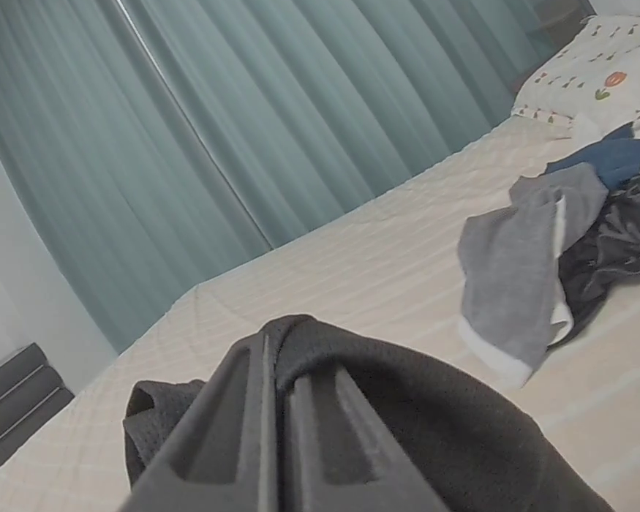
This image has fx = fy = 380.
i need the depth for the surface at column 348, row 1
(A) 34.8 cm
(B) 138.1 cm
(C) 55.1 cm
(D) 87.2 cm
B
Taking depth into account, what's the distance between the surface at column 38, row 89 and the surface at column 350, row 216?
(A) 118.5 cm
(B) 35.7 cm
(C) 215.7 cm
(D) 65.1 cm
C
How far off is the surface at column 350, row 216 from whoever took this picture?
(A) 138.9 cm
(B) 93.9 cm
A
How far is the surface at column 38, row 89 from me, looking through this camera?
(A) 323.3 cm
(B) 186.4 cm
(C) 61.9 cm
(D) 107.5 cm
B
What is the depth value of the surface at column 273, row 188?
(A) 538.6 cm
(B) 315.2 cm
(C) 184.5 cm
C
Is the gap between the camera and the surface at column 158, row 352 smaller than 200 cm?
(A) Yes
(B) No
A
